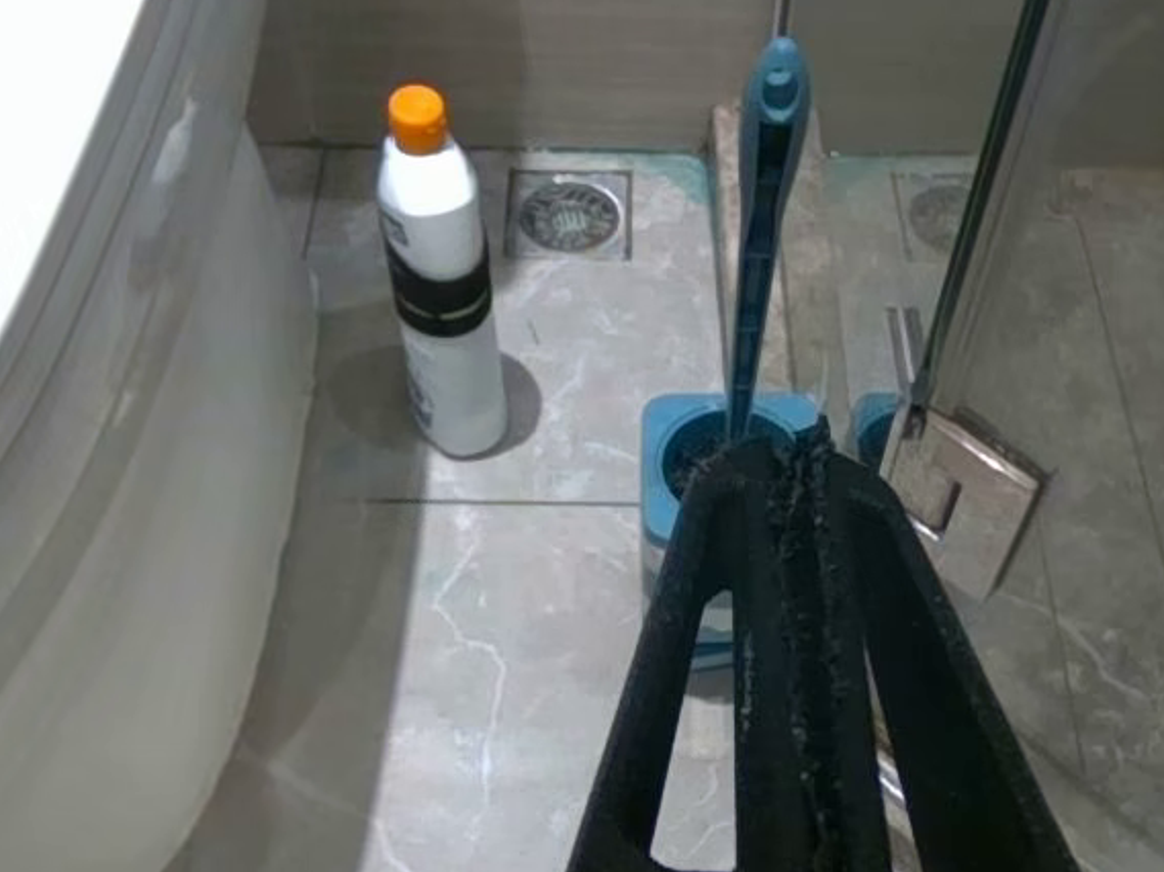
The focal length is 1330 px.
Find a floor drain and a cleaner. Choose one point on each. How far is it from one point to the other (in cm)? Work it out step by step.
Floor drain: pixel (563, 201), depth ≈ 109.2 cm
Cleaner: pixel (428, 185), depth ≈ 75.7 cm
Difference in the image plane ≈ 9.5 cm
Depth difference = 109.2 - 75.7 = 33.5 cm
Straight-line distance = √(difference in the image plane² + depth difference²) = √(9.5² + 33.5²) = 34.8 cm
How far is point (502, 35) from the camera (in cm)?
103.1
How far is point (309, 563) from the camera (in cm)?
89.9
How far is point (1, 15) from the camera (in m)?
0.530
